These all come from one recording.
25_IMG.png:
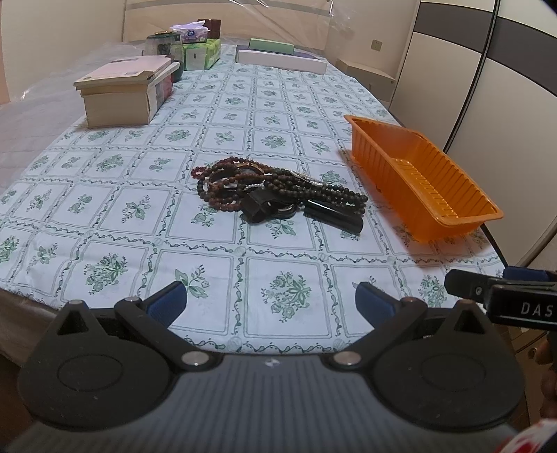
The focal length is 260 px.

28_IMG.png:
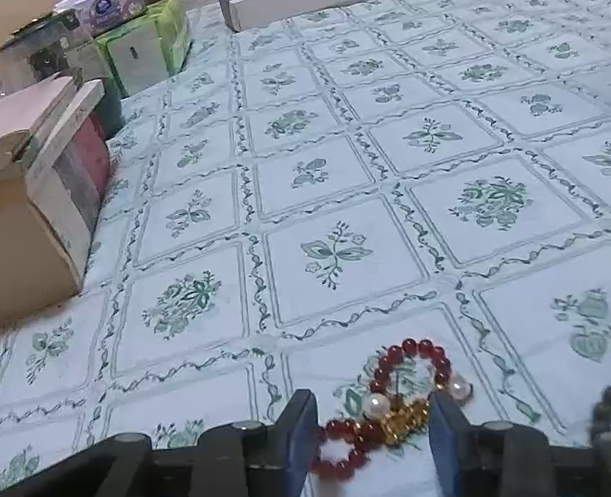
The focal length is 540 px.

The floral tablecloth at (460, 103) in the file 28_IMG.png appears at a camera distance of 36.9 centimetres.
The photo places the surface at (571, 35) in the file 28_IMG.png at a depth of 44.4 centimetres.
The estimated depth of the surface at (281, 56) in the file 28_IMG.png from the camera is 59.0 centimetres.
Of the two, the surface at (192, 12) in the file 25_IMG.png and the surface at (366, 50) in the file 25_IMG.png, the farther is the surface at (366, 50) in the file 25_IMG.png.
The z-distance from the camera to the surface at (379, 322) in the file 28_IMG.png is 21.7 centimetres.
